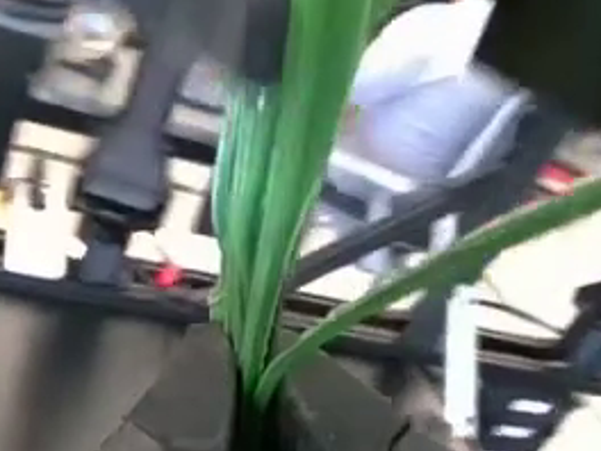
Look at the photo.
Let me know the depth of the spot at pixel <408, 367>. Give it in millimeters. about 812 mm
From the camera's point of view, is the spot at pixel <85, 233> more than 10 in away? yes
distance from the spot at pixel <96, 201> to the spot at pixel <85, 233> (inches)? about 1.7 in
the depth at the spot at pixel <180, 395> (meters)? about 0.079 m
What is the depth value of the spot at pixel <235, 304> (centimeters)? about 9.8 cm
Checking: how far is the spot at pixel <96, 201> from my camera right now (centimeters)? about 63.5 cm
